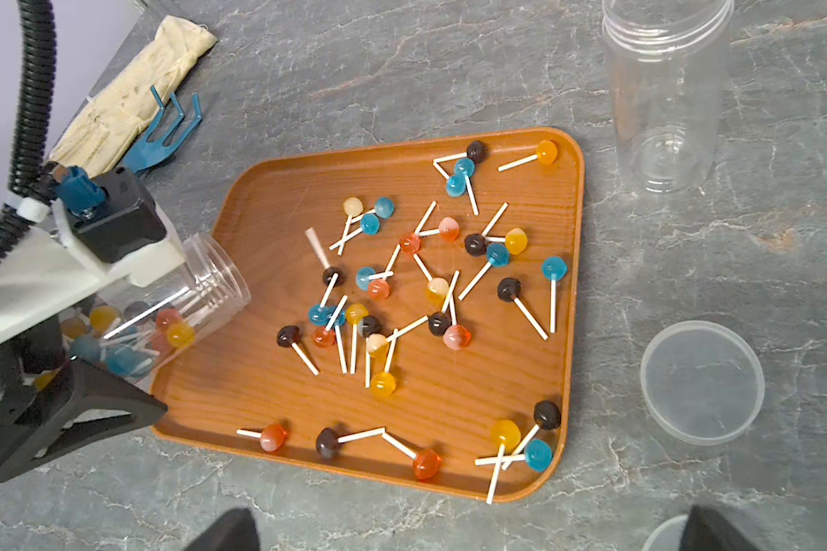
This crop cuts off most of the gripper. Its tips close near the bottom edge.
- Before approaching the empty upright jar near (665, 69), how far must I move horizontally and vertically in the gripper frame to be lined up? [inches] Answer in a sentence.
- The sideways and vertical offset from the gripper's axis to the empty upright jar near (665, 69) is 3.4 in to the right and 2.7 in up.
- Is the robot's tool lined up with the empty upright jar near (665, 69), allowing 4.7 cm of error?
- Nope.
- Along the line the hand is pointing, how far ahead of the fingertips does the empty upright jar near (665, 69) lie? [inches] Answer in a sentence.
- The approach-axis offset between the TCP and the empty upright jar near (665, 69) is 6.3 in.
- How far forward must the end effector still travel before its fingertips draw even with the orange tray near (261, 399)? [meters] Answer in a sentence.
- The forward offset of the orange tray near (261, 399) from the gripper's fingertips along the gripper's axis is 0.190 m.
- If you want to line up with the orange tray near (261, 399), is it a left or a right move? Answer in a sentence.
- With respect to the fingers, the orange tray near (261, 399) is located on the left.
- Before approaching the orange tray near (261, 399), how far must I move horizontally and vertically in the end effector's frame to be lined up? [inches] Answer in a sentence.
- In the gripper's frame, pointing the fingers straight at the orange tray near (261, 399) calls for a shift of 5.6 in to the left and 5.2 in down.
